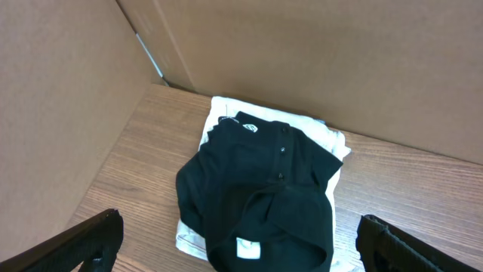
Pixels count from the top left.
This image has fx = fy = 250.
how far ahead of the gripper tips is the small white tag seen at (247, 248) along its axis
The small white tag seen at (247, 248) is 0.152 m ahead.
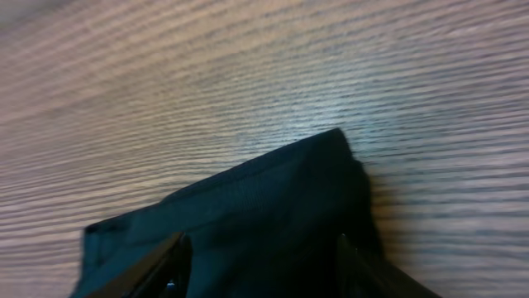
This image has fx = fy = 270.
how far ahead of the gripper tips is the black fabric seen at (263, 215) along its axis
The black fabric seen at (263, 215) is 0.026 m ahead.
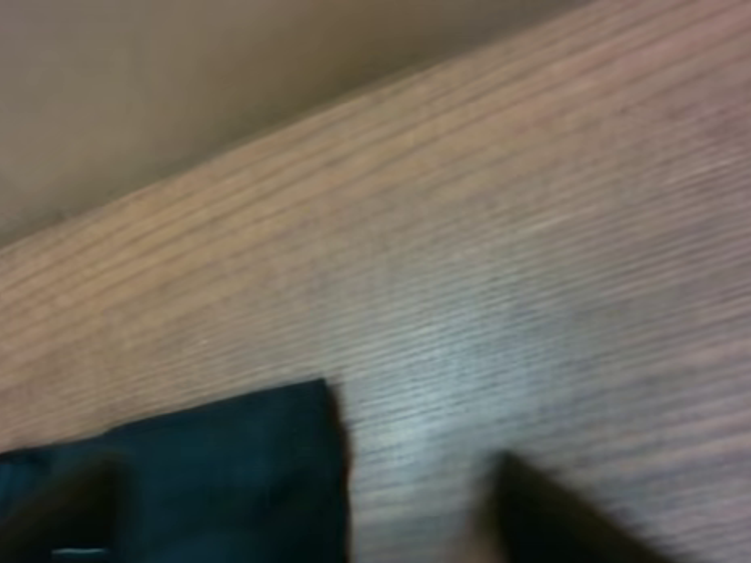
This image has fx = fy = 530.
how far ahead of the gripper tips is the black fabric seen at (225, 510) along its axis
The black fabric seen at (225, 510) is 0.053 m ahead.
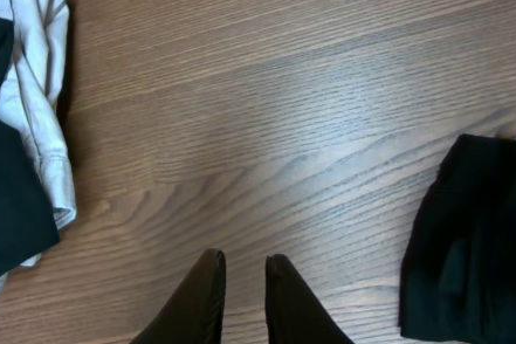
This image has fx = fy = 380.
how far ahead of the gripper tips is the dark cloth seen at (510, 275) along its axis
The dark cloth seen at (510, 275) is 0.152 m ahead.
